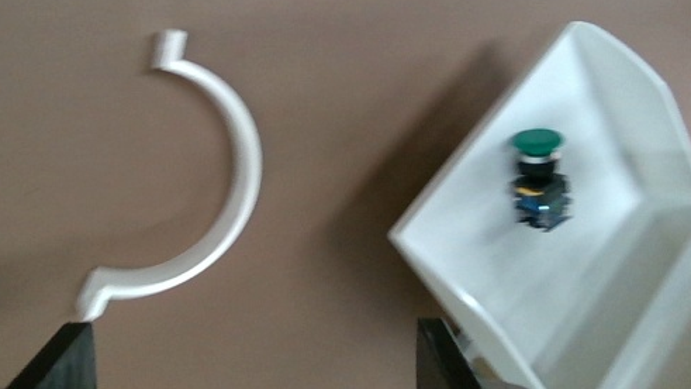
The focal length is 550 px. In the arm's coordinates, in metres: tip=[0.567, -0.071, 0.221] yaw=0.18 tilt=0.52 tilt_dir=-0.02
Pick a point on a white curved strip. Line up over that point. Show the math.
White curved strip: pixel (254, 169)
Going straight down, the gripper lands at: (106, 166)
Error right in the picture ≈ 0.100 m
Error up in the picture ≈ -0.013 m
Picture right, in the arm's axes = (cos(yaw), sin(yaw)) = (cos(0.18), sin(0.18)) = (0.984, 0.179)
Picture up, in the arm's axes = (-sin(yaw), cos(yaw)) = (-0.179, 0.984)
Move = error right × picture right + error up × picture up = 0.100 × (0.984, 0.179) + (-0.013) × (-0.179, 0.984) = (0.101, 0.005) m
New position = tip + move = (0.567, -0.071) + (0.101, 0.005) = (0.668, -0.066) m
Distance to move = √(0.101² + 0.005²) = 0.101 m
Lined up before the move (within 0.02 m)? 0.101 ≥ 0.02, so no
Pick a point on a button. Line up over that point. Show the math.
Button: pixel (538, 178)
Going straight down, the gripper lands at: (106, 166)
Error right in the picture ≈ 0.327 m
Error up in the picture ≈ -0.039 m
Picture right, in the arm's axes = (cos(yaw), sin(yaw)) = (cos(0.18), sin(0.18)) = (0.984, 0.179)
Picture up, in the arm's axes = (-sin(yaw), cos(yaw)) = (-0.179, 0.984)
Move = error right × picture right + error up × picture up = 0.327 × (0.984, 0.179) + (-0.039) × (-0.179, 0.984) = (0.329, 0.020) m
New position = tip + move = (0.567, -0.071) + (0.329, 0.020) = (0.896, -0.051) m
Distance to move = √(0.329² + 0.020²) = 0.330 m
Lined up before the move (within 0.02 m)? 0.330 ≥ 0.02, so no
